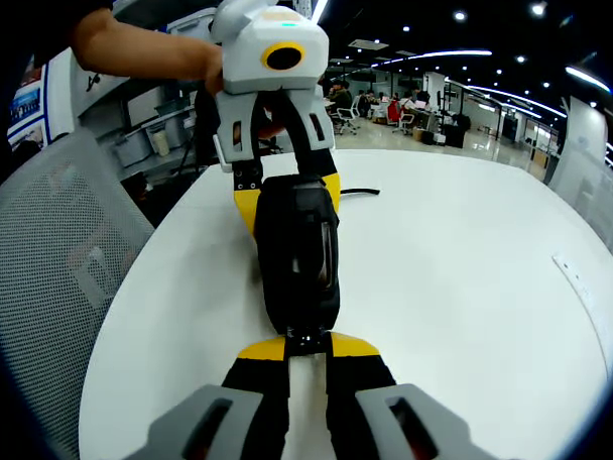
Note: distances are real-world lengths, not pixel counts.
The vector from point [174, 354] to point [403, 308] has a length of 7.1 inches.
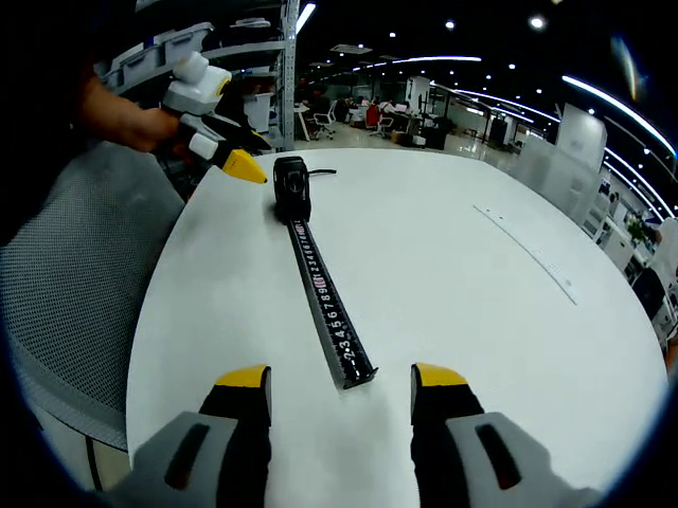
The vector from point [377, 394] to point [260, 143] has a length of 13.4 inches.
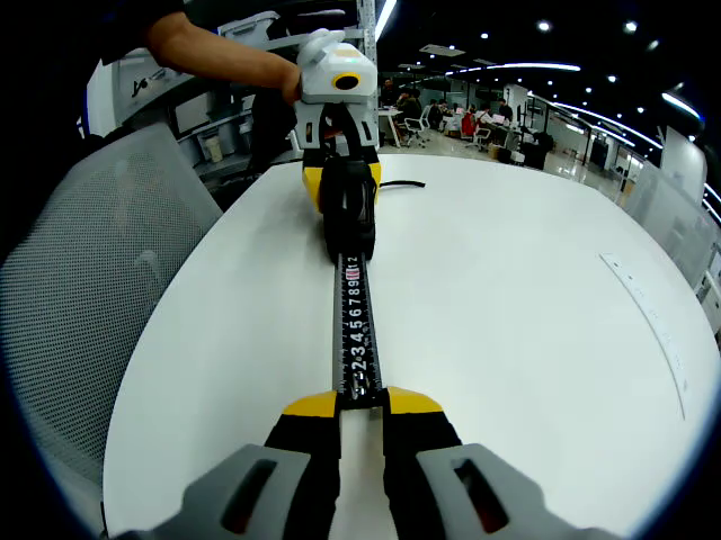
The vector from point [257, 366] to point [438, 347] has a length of 4.9 inches.
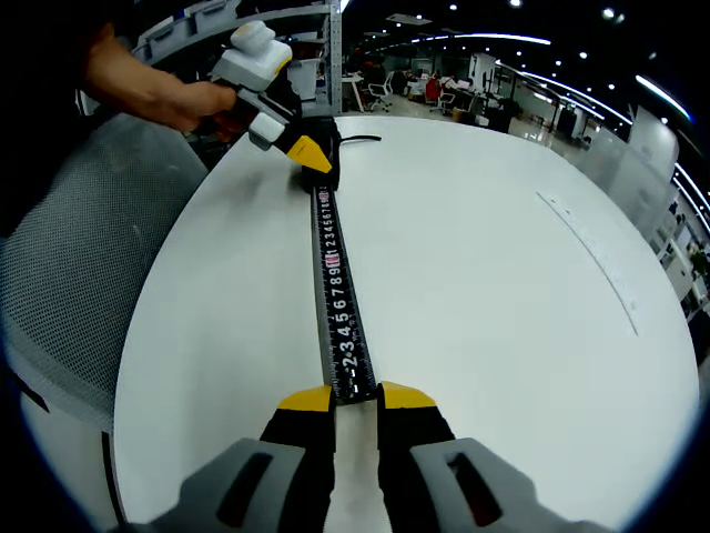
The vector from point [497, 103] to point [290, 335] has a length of 214.6 inches.
